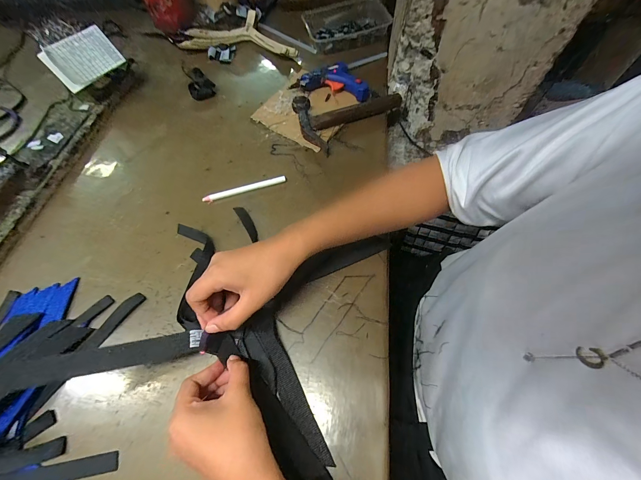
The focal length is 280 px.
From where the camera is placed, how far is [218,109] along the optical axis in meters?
0.53

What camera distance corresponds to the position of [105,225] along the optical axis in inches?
16.68

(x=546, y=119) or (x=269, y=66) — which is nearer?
(x=546, y=119)

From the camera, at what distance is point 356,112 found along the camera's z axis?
0.49 metres

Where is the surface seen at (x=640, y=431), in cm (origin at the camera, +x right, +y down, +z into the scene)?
(15.8, 9.5, 13.7)

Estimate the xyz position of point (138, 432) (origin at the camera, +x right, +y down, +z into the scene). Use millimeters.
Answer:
(-193, 205, 296)

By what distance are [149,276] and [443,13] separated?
1.699 feet

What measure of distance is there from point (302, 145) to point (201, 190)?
7.18 inches

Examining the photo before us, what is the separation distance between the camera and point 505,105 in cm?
44.5

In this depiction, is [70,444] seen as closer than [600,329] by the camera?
No

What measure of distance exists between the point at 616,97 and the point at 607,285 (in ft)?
0.46

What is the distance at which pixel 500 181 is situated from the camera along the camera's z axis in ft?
0.88

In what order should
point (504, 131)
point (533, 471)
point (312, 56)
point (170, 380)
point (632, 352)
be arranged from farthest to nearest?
point (312, 56) > point (170, 380) > point (504, 131) > point (533, 471) > point (632, 352)

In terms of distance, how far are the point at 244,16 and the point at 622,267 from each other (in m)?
0.85

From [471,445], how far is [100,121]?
0.72 meters

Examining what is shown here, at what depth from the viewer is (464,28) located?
1.184 ft

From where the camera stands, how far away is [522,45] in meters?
0.37

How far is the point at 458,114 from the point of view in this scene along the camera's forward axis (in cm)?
46.9

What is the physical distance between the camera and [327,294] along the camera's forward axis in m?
0.36

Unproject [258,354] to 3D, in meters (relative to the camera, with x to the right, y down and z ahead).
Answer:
(-0.071, 0.132, 0.321)

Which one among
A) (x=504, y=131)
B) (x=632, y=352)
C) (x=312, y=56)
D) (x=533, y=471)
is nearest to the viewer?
(x=632, y=352)

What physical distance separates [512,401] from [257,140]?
0.48 m

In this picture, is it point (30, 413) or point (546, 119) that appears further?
point (30, 413)
